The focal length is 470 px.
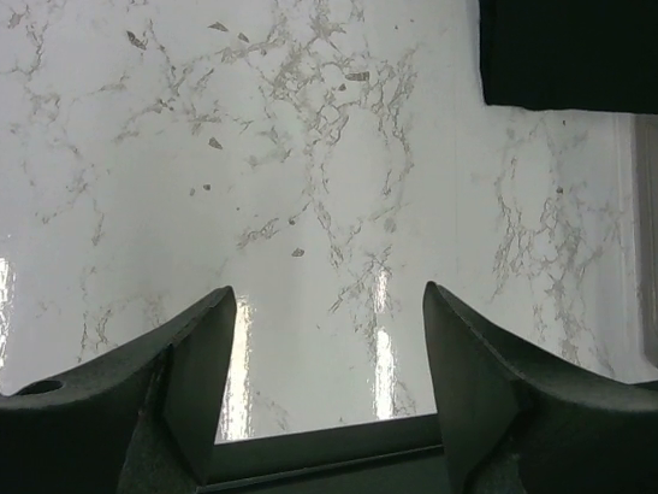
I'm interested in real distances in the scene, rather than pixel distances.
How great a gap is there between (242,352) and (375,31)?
0.304 meters

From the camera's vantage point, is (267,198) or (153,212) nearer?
(153,212)

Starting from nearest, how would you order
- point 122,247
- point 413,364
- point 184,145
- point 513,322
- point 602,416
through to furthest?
1. point 602,416
2. point 122,247
3. point 184,145
4. point 413,364
5. point 513,322

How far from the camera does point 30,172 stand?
0.293m

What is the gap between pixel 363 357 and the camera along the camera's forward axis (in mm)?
399

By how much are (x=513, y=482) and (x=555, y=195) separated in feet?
1.702

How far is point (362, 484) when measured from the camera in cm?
38.8

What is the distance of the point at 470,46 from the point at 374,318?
0.302 metres

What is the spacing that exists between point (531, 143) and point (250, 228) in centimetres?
34.1

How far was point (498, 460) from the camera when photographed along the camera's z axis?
82 millimetres

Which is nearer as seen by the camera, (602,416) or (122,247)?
(602,416)

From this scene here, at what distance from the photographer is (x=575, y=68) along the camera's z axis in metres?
0.484

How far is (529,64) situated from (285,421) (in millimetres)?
423

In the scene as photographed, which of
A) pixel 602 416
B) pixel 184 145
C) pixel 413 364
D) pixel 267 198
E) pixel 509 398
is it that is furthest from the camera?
pixel 413 364

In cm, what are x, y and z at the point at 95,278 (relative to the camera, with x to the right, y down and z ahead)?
(-15.2, 2.1, 30.7)

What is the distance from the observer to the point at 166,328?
10.7 cm

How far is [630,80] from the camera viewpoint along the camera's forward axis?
0.478 metres

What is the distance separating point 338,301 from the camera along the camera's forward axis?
0.391m

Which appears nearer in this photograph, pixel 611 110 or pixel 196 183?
pixel 196 183

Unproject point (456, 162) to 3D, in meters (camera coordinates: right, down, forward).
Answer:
(0.126, -0.084, 0.463)

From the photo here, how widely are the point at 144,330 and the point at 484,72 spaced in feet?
1.342

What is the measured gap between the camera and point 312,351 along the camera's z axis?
1.236ft

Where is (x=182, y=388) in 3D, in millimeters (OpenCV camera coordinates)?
(-31, 30, 99)
